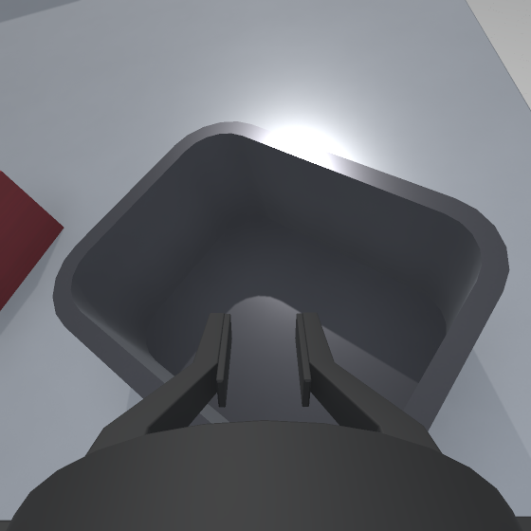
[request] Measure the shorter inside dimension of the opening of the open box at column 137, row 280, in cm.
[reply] Around 9.9 cm
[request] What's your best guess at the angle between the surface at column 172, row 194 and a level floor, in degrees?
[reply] Around 90°
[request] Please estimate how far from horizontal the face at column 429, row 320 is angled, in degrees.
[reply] Around 0°
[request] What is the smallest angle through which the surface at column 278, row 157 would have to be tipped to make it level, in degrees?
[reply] Around 90°
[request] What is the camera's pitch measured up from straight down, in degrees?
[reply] Around 32°
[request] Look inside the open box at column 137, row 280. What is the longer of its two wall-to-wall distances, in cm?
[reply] Around 12.9 cm
